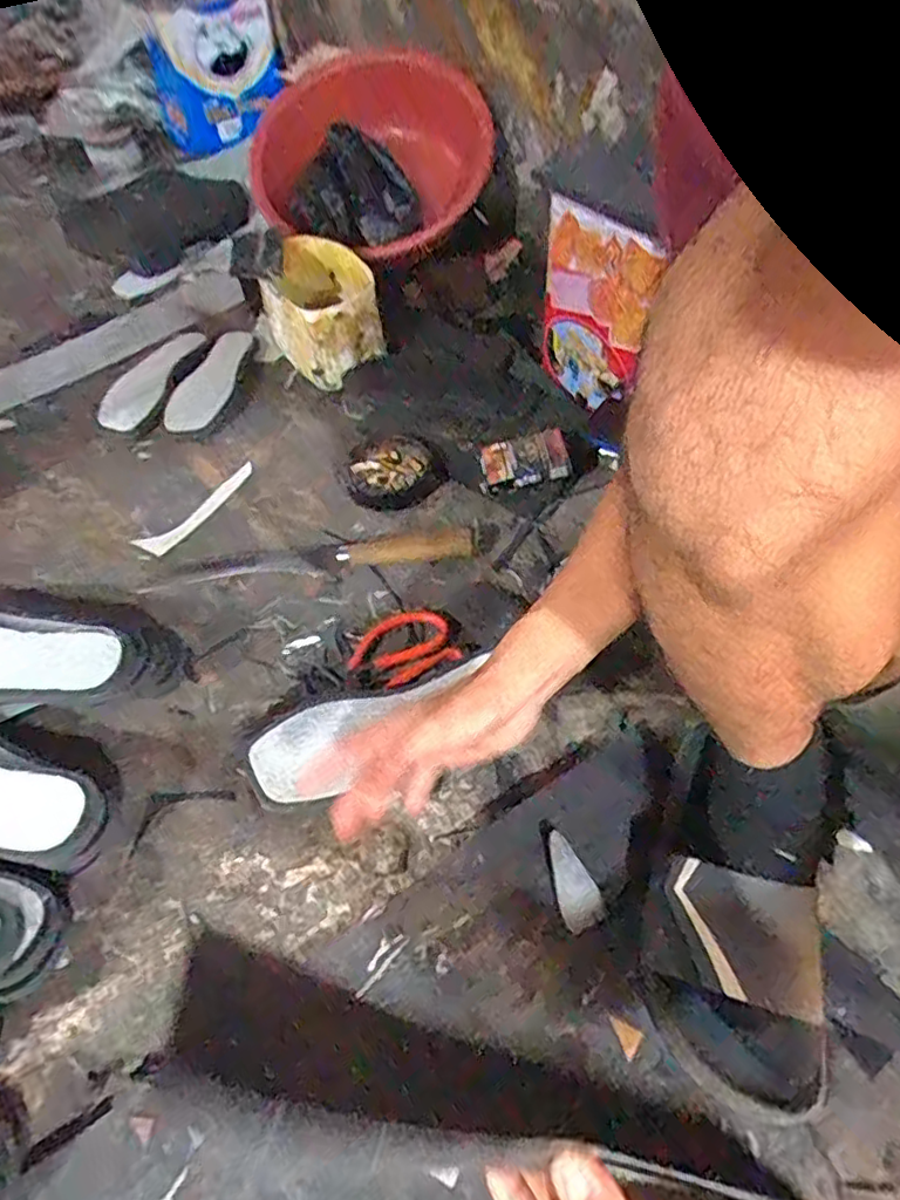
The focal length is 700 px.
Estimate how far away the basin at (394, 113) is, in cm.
100.3
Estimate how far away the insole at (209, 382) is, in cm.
93.4
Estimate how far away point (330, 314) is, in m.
0.864
